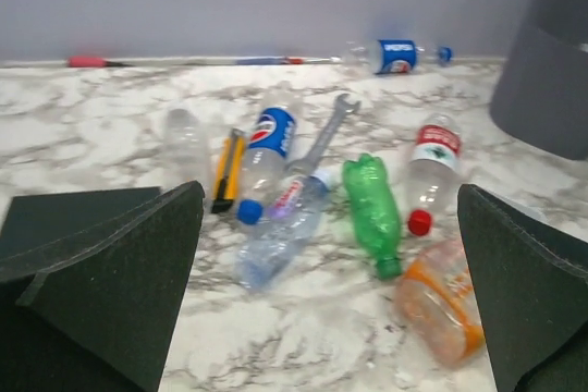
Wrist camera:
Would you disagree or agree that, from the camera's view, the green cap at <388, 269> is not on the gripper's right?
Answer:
disagree
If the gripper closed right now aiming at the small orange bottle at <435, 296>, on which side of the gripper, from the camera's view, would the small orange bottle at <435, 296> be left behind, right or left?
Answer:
right
